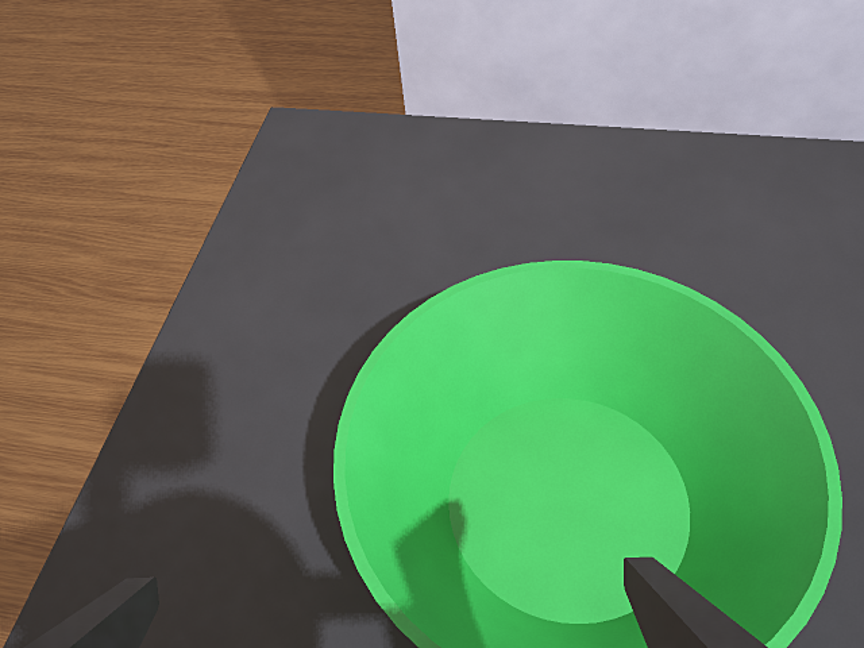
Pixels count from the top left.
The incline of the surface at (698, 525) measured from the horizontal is 54°.
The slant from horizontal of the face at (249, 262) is 0°.
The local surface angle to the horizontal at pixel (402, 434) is 54°.
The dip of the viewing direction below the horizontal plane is 53°.
